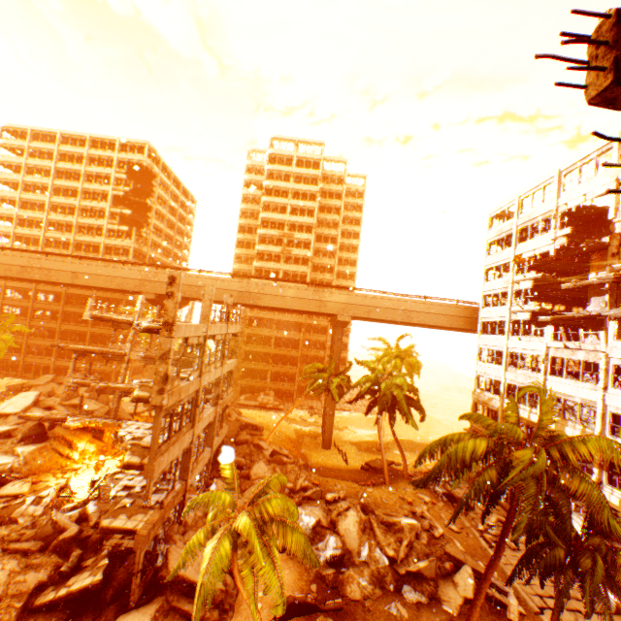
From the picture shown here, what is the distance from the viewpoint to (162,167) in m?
62.3

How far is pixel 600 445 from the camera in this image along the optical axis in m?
11.4

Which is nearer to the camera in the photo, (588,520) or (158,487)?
(588,520)

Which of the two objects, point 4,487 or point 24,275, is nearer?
point 4,487

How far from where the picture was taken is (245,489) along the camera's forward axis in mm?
23766

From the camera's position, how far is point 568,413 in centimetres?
2808

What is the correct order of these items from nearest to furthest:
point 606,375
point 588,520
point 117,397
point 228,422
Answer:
point 588,520
point 606,375
point 117,397
point 228,422

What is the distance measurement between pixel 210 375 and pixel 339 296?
68.9 feet

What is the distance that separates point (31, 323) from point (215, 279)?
37982 millimetres

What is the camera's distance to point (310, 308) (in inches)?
1497

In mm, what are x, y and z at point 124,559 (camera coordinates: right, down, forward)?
(-9790, 13113, 16359)

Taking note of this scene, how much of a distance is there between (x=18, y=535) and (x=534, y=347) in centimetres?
3666

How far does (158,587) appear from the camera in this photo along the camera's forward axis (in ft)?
47.5

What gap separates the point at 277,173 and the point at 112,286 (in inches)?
1352

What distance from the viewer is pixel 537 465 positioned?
10.5 meters

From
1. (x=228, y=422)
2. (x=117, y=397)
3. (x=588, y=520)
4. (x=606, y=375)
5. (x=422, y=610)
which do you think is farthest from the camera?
(x=228, y=422)

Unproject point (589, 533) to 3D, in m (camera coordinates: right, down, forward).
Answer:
(10.70, 8.54, 11.91)

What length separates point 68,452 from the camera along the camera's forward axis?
2486 cm

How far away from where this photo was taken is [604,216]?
27.3 meters

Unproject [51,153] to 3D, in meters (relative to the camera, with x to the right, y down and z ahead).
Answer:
(-46.04, -27.90, 55.28)

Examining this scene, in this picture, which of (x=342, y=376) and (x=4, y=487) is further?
(x=342, y=376)

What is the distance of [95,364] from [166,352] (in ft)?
159

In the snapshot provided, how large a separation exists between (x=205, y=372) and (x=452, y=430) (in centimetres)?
4732
